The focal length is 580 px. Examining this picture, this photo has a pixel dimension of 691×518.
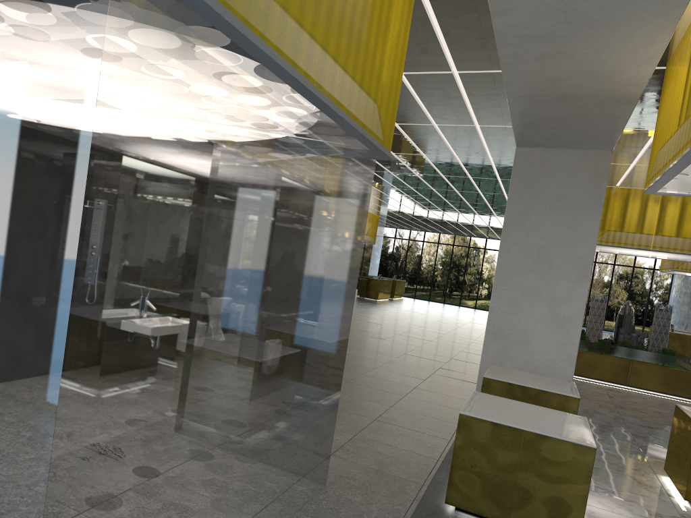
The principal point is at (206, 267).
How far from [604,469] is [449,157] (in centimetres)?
971

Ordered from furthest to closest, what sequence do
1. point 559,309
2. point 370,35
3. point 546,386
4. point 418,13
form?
point 559,309 → point 546,386 → point 418,13 → point 370,35

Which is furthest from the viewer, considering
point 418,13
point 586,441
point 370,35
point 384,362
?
point 384,362

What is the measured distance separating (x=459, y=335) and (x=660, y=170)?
19769 mm

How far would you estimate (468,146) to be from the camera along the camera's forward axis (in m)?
14.5

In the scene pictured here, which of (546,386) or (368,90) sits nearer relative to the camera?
(368,90)

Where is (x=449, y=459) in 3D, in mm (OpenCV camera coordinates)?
(3510, 2776, 8327)

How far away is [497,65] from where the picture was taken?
8773mm

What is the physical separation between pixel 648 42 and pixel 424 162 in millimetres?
11859

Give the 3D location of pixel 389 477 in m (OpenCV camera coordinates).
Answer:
(2.31, 2.65, 7.27)

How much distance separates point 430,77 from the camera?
9761mm

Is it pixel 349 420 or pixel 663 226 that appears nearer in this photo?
pixel 349 420

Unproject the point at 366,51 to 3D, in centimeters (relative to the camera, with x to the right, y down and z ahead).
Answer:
(149, -200, 531)

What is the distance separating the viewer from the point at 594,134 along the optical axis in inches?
387

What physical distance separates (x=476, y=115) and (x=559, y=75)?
4.46m

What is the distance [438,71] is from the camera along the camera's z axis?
9.38m

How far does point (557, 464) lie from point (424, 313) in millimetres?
30749

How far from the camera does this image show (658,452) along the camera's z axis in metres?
10.4

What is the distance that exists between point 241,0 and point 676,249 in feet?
61.3

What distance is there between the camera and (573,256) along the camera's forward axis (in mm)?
11029

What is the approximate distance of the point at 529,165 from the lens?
11.4 meters

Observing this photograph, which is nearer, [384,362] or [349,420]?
[349,420]

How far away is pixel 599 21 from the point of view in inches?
226
